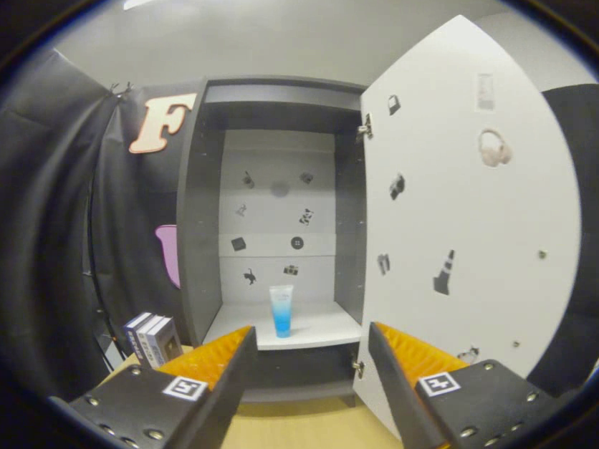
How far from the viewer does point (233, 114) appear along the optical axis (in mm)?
509

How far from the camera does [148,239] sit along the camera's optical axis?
0.772 m

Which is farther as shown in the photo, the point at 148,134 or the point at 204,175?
the point at 148,134

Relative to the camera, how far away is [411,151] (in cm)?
29.1

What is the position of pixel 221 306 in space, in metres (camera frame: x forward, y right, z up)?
(0.626, -0.233, -0.271)

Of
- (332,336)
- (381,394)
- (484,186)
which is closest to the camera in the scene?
(484,186)

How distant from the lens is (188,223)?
1.299 feet

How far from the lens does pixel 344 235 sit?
0.622 meters

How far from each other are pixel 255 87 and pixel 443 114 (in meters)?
0.381

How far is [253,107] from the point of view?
1.526 ft

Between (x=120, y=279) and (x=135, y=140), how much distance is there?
2.155 feet

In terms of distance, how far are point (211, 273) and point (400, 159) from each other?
0.505 m

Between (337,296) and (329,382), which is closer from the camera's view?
(329,382)

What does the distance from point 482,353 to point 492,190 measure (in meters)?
0.189

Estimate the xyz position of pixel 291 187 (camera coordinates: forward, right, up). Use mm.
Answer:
(712, -24, 131)

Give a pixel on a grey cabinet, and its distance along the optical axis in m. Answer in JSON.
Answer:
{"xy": [200, 205], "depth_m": 0.474}

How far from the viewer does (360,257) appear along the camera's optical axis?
508 mm

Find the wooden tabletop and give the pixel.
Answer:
(302,442)

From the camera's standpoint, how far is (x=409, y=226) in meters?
0.303
